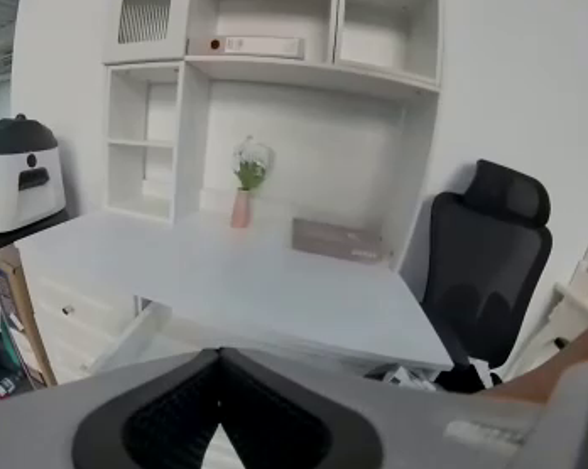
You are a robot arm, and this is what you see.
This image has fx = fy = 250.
Q: how far away is the spot at pixel x=65, y=10 from the spot at pixel x=213, y=166
(in inches)
A: Approx. 47.0 inches
Q: how far away is the spot at pixel x=59, y=237 from the spot at pixel x=81, y=309
(in inches)
A: Approx. 9.2 inches
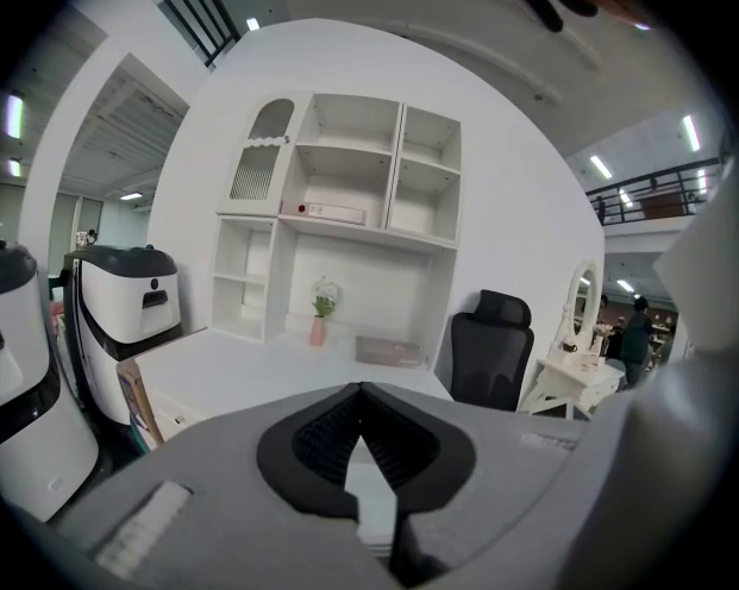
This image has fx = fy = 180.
Q: how far away is the spot at pixel x=514, y=176 from the spot at pixel x=202, y=352
(in inches)
A: Approx. 73.6 inches
Q: how far away is the spot at pixel x=398, y=196 from the spot at pixel x=392, y=267
(in inches)
A: Approx. 14.6 inches
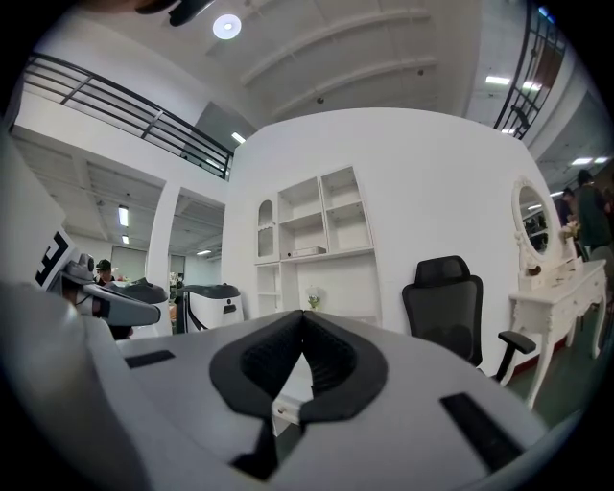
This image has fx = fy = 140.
Q: how far away is the spot at pixel x=238, y=139 from the spot at pixel x=264, y=128
(in inches)
A: Approx. 109.9 inches
Q: how far away is the spot at pixel x=253, y=284 from the spot at pixel x=393, y=252
(in inches)
A: Approx. 57.4 inches
